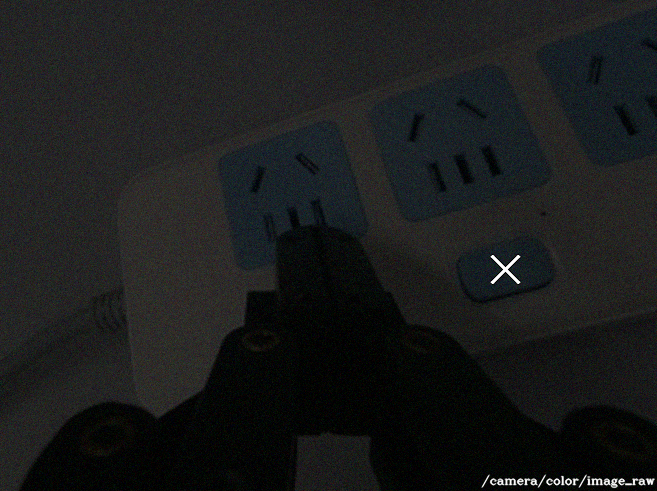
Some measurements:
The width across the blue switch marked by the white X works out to 12mm.
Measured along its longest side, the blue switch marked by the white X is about 19mm.
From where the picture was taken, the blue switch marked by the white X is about 101mm away.
